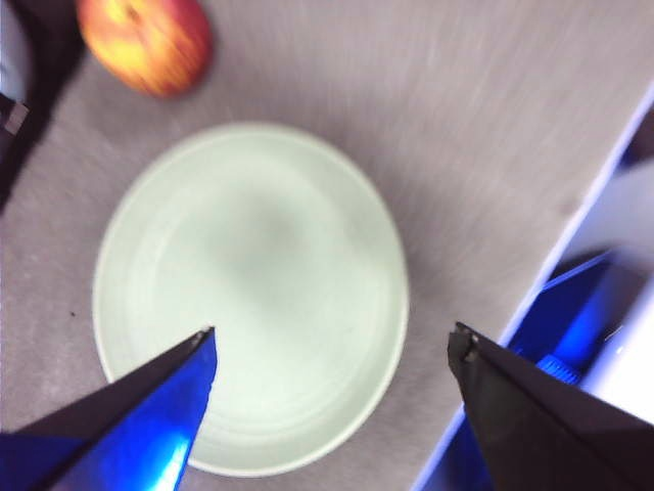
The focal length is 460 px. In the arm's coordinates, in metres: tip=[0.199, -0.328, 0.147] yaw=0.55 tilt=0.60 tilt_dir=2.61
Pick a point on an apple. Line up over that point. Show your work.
Apple: pixel (153, 43)
Going straight down, the gripper lands at: (411, 332)
Error right in the image ≈ -0.129 m
Error up in the image ≈ 0.162 m
Image right, in the arm's axes = (cos(yaw), sin(yaw)) = (cos(0.55), sin(0.55)) = (0.853, 0.523)
Image up, in the arm's axes = (-sin(yaw), cos(yaw)) = (-0.523, 0.853)
Move = error right × image right + error up × image up = -0.129 × (0.853, 0.523) + 0.162 × (-0.523, 0.853) = (-0.195, 0.071) m
Goal = tip + move = (0.199, -0.328) + (-0.195, 0.071) = (0.004, -0.257) m
Length of the move = √((-0.195)² + 0.071²) = 0.208 m
Lined up before moving (within 0.02 m)? 0.208 ≥ 0.02, so no
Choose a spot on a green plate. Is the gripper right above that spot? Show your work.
Green plate: pixel (252, 234)
Going straight down, the gripper lands at: (411, 332)
Error right in the image ≈ -0.098 m
Error up in the image ≈ 0.061 m
Image right, in the arm's axes = (cos(yaw), sin(yaw)) = (cos(0.55), sin(0.55)) = (0.853, 0.523)
Image up, in the arm's axes = (-sin(yaw), cos(yaw)) = (-0.523, 0.853)
Move = error right × image right + error up × image up = -0.098 × (0.853, 0.523) + 0.061 × (-0.523, 0.853) = (-0.115, 0.001) m
Goal = tip + move = (0.199, -0.328) + (-0.115, 0.001) = (0.084, -0.327) m
Length of the move = √((-0.115)² + 0.001²) = 0.115 m
Lined up (within 0.02 m)? 0.115 ≥ 0.02, so no
